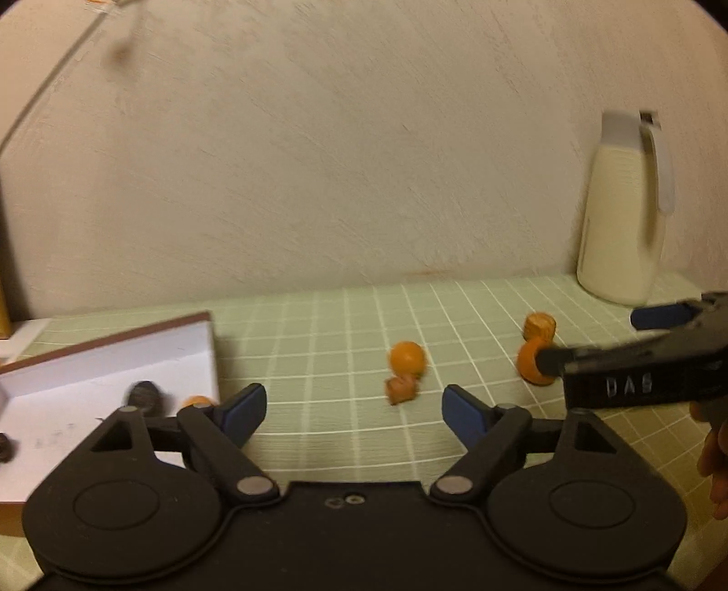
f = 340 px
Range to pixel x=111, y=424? 7.4cm.
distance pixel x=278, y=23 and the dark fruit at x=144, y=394 45.2cm.
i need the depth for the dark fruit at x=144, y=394 23.8cm.
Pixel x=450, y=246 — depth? 46.8cm.
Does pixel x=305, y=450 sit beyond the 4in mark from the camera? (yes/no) Yes.
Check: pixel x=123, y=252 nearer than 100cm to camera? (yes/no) Yes.
